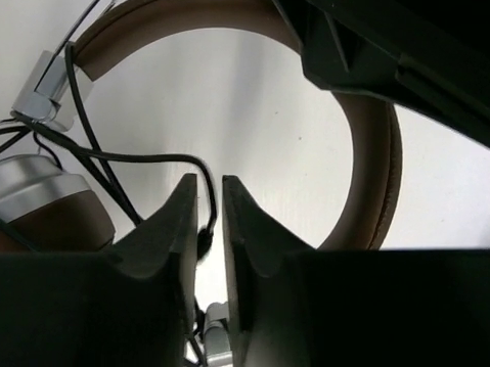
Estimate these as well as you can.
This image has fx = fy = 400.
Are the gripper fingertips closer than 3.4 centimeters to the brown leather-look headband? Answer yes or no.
no
